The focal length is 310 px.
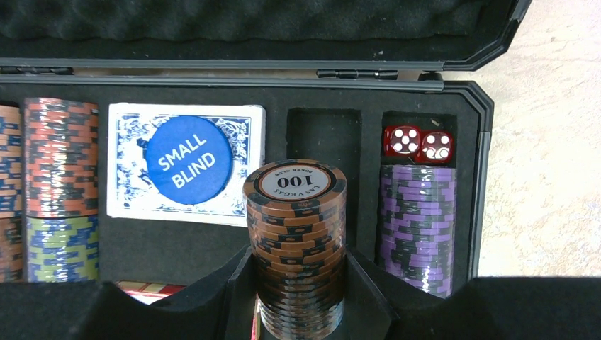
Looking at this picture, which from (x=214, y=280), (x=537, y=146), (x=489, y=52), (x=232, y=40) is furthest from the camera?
(x=537, y=146)

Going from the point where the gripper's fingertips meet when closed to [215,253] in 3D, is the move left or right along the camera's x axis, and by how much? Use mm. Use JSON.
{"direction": "left", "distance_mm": 51}

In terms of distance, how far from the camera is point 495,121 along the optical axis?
210 millimetres

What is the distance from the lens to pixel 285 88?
0.17 meters

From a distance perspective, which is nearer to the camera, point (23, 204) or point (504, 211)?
point (23, 204)

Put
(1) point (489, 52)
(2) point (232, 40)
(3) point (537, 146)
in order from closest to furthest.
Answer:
(1) point (489, 52) < (2) point (232, 40) < (3) point (537, 146)

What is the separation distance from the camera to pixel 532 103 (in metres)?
0.21

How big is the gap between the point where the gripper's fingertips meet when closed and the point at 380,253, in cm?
4.9

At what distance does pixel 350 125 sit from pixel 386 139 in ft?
0.08

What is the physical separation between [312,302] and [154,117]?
0.13m

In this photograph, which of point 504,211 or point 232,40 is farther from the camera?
point 504,211

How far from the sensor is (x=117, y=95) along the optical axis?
0.18 m

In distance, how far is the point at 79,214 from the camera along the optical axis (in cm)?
17.7

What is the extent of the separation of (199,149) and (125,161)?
0.05m

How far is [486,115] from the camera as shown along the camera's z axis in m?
0.16

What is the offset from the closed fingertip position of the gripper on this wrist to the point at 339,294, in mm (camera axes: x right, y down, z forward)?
(16, 14, -20)

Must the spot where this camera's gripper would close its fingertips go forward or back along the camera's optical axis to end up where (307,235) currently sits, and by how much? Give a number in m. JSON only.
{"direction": "back", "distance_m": 0.039}

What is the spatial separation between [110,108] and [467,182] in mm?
204

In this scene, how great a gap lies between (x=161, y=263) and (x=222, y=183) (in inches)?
2.59

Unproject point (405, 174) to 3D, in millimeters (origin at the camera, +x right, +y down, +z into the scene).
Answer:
(50, 0, 154)

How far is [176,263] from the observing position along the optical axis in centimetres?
18.2

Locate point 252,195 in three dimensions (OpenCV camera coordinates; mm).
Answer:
(-19, 8, 111)

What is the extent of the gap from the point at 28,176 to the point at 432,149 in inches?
8.96

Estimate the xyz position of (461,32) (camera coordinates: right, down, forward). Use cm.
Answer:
(8.2, -7.4, 15.9)

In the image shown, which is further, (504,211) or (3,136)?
(504,211)

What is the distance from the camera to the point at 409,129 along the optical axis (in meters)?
0.17

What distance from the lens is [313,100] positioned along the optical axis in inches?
6.65
